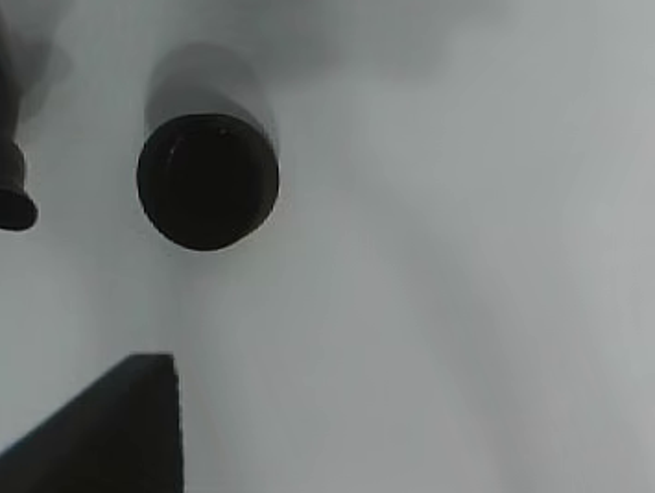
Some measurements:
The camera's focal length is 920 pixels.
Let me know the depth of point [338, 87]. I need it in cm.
35.1
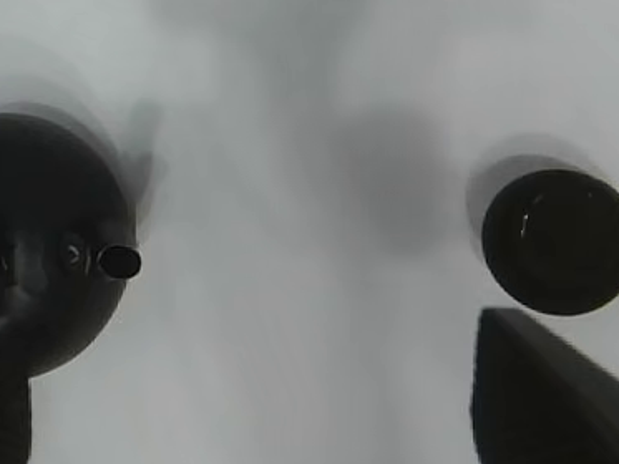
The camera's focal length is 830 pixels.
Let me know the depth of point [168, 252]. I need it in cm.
40.3
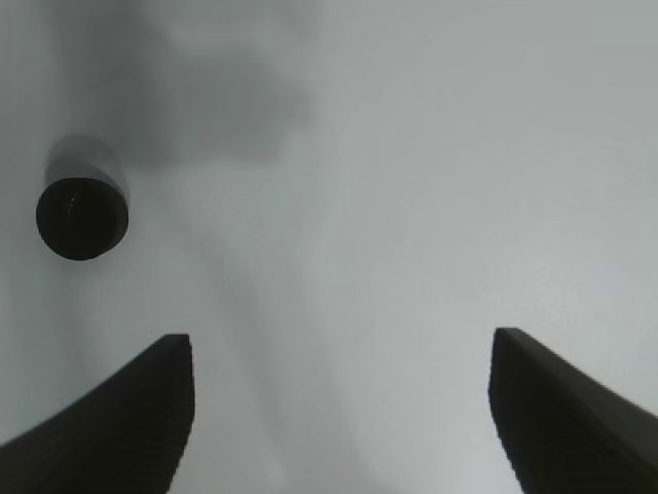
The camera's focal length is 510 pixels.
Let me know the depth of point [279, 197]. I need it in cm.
34.2
